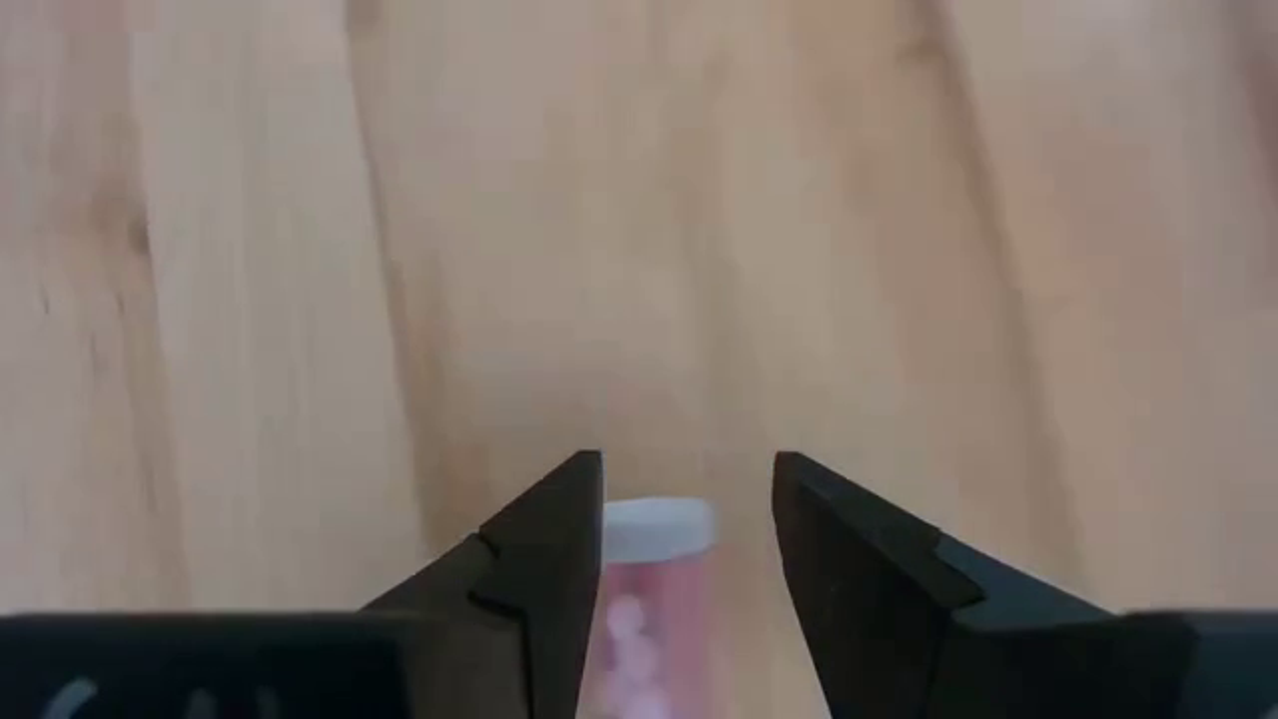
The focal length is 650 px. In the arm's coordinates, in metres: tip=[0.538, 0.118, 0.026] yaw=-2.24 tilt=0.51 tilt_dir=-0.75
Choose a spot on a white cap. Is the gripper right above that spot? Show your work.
White cap: at (659, 528)
Spot straight below the gripper: (683, 470)
Offset right in the image ≈ -0.005 m
Offset up in the image ≈ -0.012 m
Image right, in the arm's axes = (cos(yaw), sin(yaw)) = (cos(-2.24), sin(-2.24)) = (-0.620, -0.784)
Image up, in the arm's axes = (-sin(yaw), cos(yaw)) = (0.784, -0.620)
Move = offset right × image right + offset up × image up = -0.005 × (-0.620, -0.784) + (-0.012) × (0.784, -0.620) = (-0.006, 0.011) m
Target = tip + move = (0.538, 0.118) + (-0.006, 0.011) = (0.532, 0.129) m
Distance to move = √((-0.006)² + 0.011²) = 0.013 m
Lined up (within 0.02 m)? 0.013 < 0.02, so yes
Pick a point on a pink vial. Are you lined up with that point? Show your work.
Pink vial: at (649, 638)
Spot straight below the gripper: (683, 470)
Offset right in the image ≈ -0.007 m
Offset up in the image ≈ -0.033 m
Image right, in the arm's axes = (cos(yaw), sin(yaw)) = (cos(-2.24), sin(-2.24)) = (-0.620, -0.784)
Image up, in the arm's axes = (-sin(yaw), cos(yaw)) = (0.784, -0.620)
Move = offset right × image right + offset up × image up = -0.007 × (-0.620, -0.784) + (-0.033) × (0.784, -0.620) = (-0.022, 0.026) m
Target = tip + move = (0.538, 0.118) + (-0.022, 0.026) = (0.516, 0.144) m
Distance to move = √((-0.022)² + 0.026²) = 0.034 m
Lined up (within 0.02 m)? 0.034 ≥ 0.02, so no
